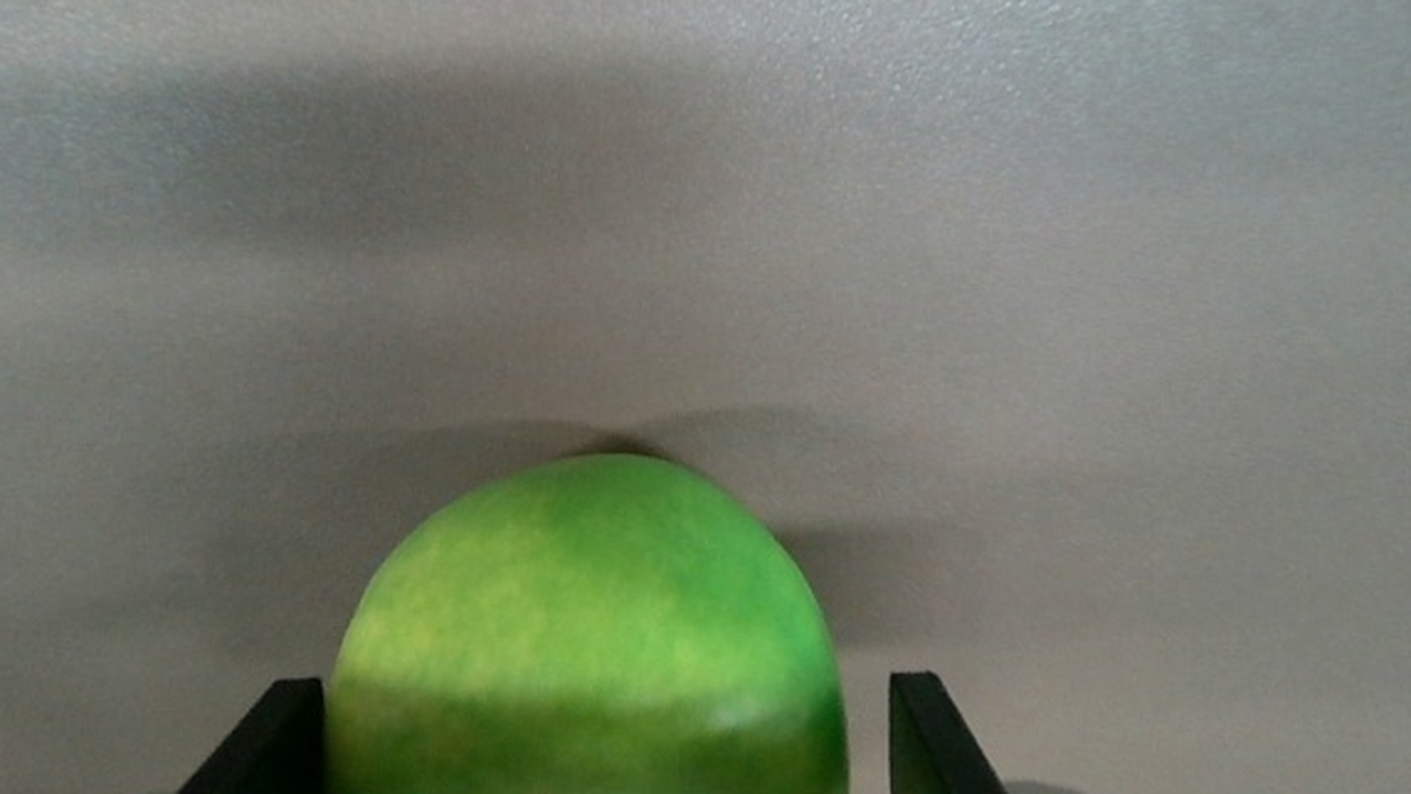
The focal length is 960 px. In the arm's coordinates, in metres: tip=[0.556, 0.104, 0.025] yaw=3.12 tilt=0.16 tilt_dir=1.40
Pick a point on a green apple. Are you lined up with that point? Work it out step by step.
Green apple: pixel (585, 726)
Where the gripper would land: (608, 694)
Offset right in the picture ≈ 0.001 m
Offset up in the picture ≈ 0.022 m (measured parallel to the ground, though from here the point appears below the landing spot)
Picture right, in the arm's axes = (cos(yaw), sin(yaw)) = (cos(3.12), sin(3.12)) = (-1.000, 0.022)
Picture up, in the arm's axes = (-sin(yaw), cos(yaw)) = (-0.022, -1.000)
Move = offset right × picture right + offset up × picture up = 0.001 × (-1.000, 0.022) + 0.022 × (-0.022, -1.000) = (-0.001, -0.022) m
Goal = tip + move = (0.556, 0.104) + (-0.001, -0.022) = (0.555, 0.082) m
Length of the move = √((-0.001)² + (-0.022)²) = 0.022 m
Lined up (within 0.02 m)? 0.022 ≥ 0.02, so no
